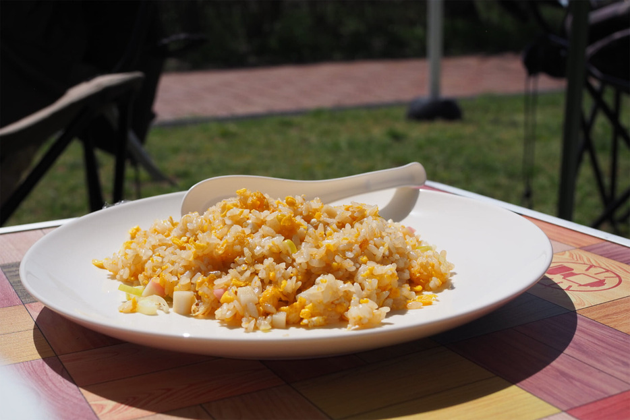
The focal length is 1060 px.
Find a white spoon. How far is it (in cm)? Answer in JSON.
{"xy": [315, 188], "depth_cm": 60.9}
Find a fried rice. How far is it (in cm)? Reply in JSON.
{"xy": [282, 264], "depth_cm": 47.9}
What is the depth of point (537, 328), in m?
0.49
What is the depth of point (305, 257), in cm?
48.2
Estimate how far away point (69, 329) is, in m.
0.50
